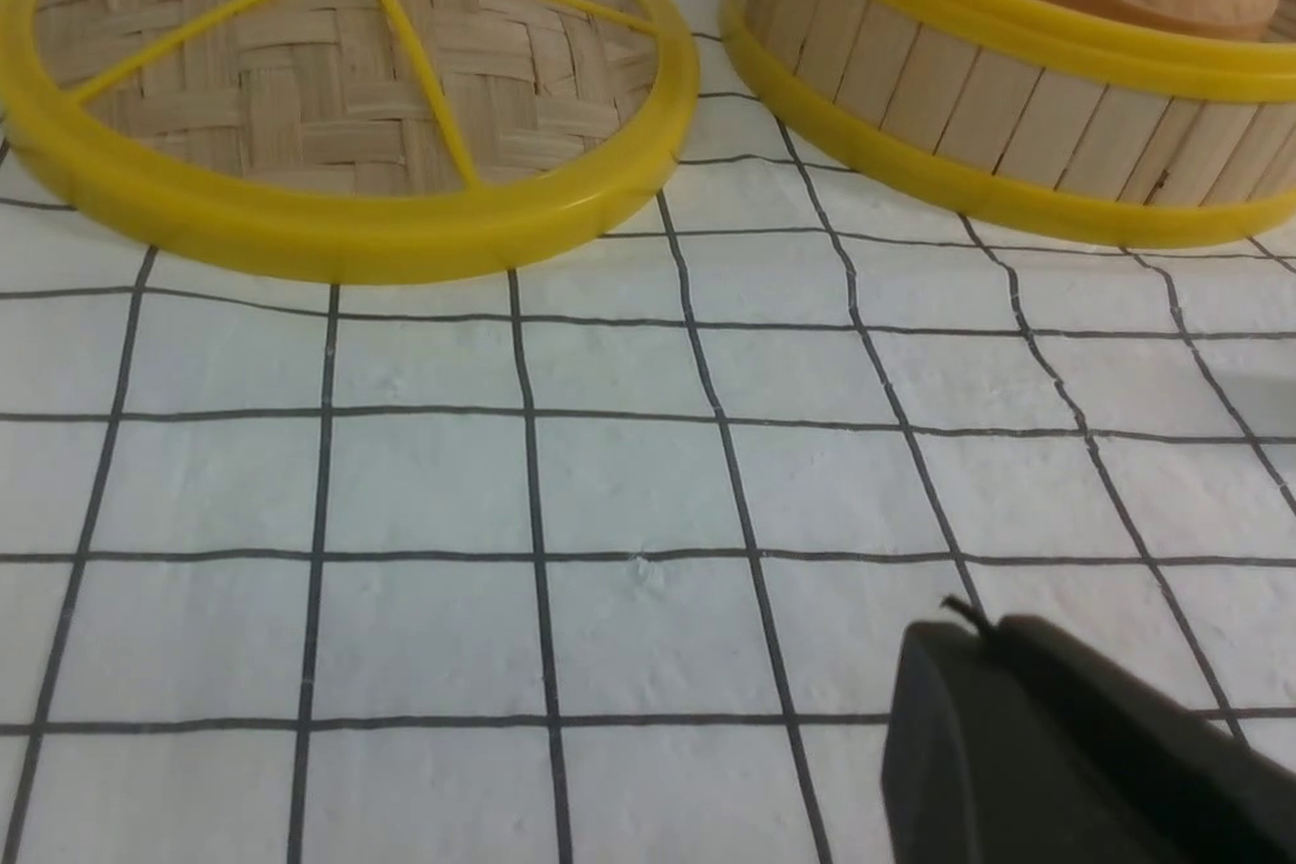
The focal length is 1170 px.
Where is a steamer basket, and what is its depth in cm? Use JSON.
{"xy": [355, 108], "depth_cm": 33.4}
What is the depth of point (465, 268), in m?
0.322
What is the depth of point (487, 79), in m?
0.353
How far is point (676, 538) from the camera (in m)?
0.266
